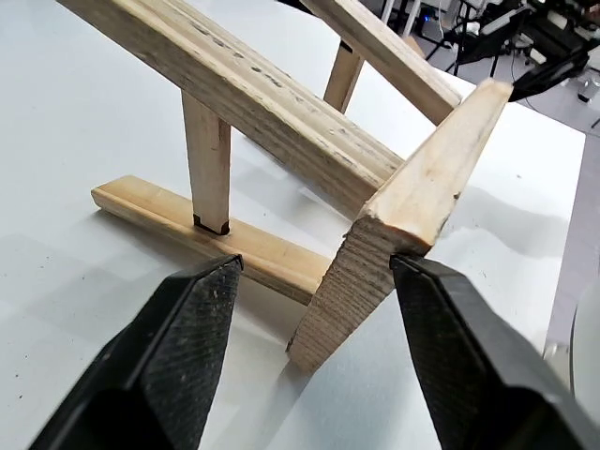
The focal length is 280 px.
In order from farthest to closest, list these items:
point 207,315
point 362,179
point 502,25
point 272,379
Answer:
point 502,25, point 272,379, point 362,179, point 207,315

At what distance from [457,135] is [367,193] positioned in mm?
62

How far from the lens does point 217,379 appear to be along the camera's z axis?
82 mm

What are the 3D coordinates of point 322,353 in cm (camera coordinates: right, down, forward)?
(0.8, 5.9, 15.0)

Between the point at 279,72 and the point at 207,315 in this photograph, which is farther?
the point at 279,72

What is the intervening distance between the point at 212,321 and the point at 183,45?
0.11 metres

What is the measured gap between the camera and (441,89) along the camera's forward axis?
22.4 cm

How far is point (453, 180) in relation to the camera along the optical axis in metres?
0.10

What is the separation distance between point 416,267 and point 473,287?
15mm

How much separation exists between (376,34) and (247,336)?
250 millimetres

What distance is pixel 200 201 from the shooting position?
0.19 meters

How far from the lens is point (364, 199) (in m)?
0.11

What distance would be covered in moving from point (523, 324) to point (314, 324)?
0.22m

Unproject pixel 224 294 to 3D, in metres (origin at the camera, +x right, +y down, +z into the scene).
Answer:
(-0.026, 0.016, 0.088)

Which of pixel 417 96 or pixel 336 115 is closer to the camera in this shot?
pixel 336 115

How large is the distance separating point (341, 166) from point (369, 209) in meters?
0.03

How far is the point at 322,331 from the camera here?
136mm

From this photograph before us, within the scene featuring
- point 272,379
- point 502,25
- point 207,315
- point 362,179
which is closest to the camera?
point 207,315

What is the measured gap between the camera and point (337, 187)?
111mm

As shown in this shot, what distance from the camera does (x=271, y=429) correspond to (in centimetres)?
15.8

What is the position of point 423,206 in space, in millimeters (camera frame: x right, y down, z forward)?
(38, -12, 92)

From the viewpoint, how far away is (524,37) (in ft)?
0.81

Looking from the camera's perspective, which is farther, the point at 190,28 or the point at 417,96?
the point at 417,96
